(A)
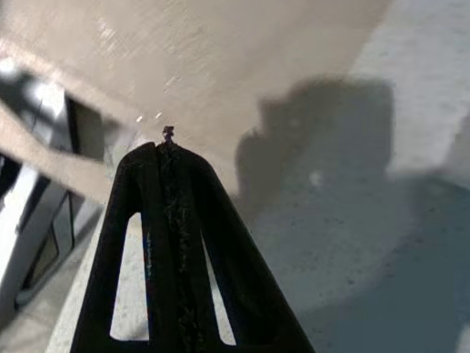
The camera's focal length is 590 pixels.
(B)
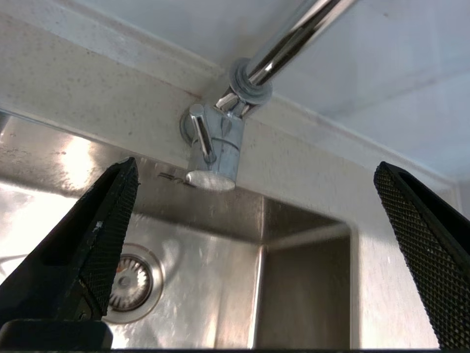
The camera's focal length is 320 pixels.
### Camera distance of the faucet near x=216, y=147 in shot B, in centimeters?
26 cm.

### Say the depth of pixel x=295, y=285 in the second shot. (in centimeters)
49 cm.

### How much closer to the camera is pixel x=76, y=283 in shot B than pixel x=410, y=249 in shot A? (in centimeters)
30 cm.

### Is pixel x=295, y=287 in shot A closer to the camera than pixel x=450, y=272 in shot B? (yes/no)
No.

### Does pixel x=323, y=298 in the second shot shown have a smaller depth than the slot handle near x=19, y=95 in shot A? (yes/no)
No.

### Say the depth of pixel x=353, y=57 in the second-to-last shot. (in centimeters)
35 cm.

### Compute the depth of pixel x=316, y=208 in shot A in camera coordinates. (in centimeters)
36 cm.

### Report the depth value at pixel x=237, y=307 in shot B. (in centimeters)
56 cm.

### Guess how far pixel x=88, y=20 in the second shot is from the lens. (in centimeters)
31 cm.

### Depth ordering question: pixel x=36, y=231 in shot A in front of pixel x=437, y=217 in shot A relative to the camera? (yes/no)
No.

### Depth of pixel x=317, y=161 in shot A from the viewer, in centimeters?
36 cm.

